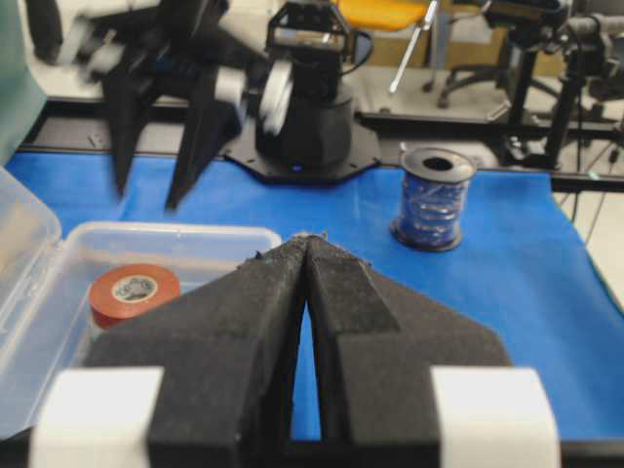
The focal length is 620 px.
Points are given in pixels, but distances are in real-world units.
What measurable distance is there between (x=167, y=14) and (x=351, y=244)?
312 mm

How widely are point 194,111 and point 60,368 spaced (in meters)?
0.236

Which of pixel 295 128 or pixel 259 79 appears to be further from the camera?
pixel 295 128

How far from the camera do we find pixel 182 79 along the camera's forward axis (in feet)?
1.275

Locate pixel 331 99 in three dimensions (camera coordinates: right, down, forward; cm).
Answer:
(3.4, -14.7, 69.9)

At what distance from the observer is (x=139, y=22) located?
381 mm

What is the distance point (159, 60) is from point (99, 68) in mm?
36

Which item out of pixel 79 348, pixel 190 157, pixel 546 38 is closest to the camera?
pixel 190 157

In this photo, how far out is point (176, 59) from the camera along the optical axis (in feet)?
1.259

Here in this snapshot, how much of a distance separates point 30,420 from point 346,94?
0.476 metres

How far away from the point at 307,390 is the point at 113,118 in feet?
0.742

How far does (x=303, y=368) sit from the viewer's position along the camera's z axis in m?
0.456

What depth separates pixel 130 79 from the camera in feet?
1.217

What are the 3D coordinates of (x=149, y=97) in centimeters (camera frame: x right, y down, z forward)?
(-9.5, -8.4, 39.1)

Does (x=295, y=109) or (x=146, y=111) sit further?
(x=295, y=109)

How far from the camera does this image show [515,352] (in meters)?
0.501

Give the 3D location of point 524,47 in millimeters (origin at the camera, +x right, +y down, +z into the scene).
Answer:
(252, -206, 698)

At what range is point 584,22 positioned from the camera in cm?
74.2

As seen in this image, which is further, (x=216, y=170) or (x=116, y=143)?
(x=216, y=170)

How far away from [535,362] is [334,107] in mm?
353

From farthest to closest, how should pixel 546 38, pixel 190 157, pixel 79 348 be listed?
1. pixel 546 38
2. pixel 79 348
3. pixel 190 157

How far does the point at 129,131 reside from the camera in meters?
0.372

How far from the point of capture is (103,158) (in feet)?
2.458
